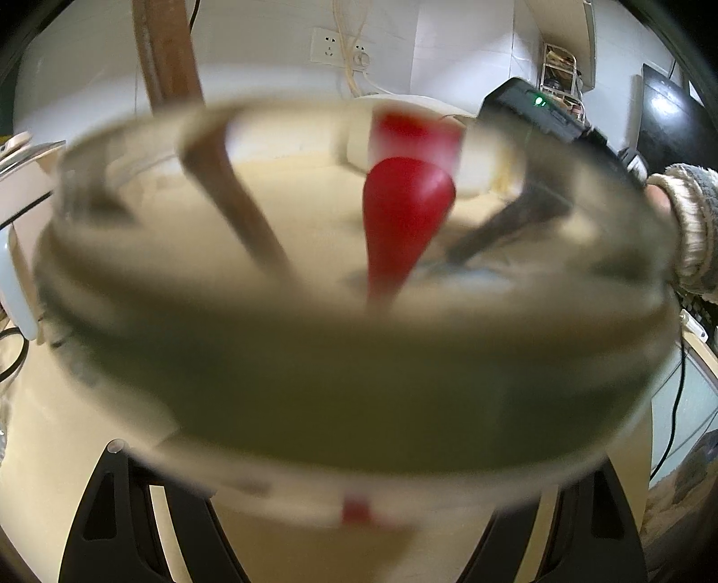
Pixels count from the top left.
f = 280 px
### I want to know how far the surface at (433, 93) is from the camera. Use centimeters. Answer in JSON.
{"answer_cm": 58.0}

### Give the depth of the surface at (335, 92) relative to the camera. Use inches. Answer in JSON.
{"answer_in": 18.8}

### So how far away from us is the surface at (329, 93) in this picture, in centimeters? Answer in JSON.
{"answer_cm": 46.9}

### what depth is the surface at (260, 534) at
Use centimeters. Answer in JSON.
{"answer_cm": 9.9}

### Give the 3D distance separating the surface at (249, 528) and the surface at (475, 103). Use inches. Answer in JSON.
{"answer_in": 32.6}

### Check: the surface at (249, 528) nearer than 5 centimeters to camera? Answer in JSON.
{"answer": false}

